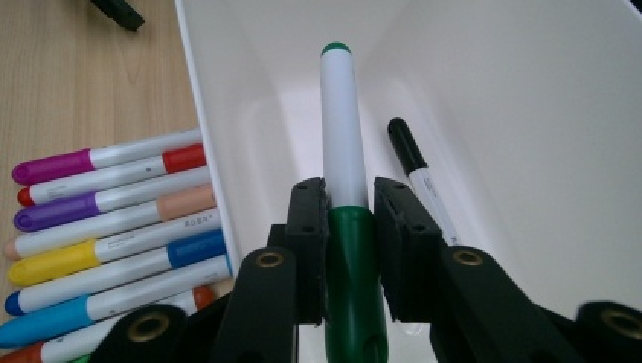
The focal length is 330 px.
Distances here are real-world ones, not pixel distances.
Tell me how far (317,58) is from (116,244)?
0.19 m

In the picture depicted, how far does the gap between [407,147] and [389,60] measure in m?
0.08

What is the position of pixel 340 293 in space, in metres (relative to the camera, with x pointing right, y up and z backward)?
(0.005, -0.029, -0.085)

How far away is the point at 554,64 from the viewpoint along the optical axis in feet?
0.57

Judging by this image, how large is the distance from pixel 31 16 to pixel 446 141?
0.36 metres

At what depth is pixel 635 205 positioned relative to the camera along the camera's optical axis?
15.4cm

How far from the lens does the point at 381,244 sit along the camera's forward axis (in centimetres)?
9.0

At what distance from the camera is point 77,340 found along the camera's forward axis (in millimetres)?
182

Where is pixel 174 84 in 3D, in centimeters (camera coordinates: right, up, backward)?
(-12.0, 7.9, -27.0)

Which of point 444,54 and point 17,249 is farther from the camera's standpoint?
point 444,54

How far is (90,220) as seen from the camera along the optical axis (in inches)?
8.15

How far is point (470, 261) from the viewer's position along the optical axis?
69 millimetres

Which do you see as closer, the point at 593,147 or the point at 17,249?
the point at 593,147

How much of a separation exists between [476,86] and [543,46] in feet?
0.17

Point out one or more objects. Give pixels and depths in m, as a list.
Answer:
- green marker (342, 142): 0.121 m

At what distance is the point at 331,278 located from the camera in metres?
0.09

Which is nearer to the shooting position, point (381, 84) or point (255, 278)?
point (255, 278)

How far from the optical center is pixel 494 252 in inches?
9.17
